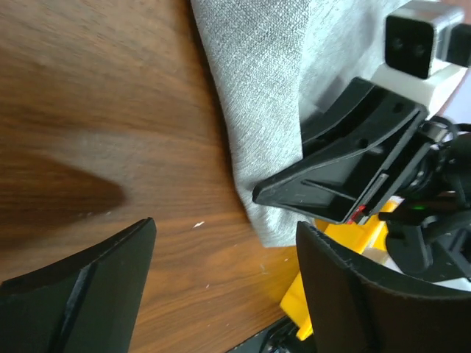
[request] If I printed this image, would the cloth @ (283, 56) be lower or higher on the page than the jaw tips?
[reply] higher
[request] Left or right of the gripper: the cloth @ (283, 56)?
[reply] right
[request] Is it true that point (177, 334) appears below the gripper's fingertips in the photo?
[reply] yes
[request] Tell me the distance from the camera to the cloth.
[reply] 13.6 cm
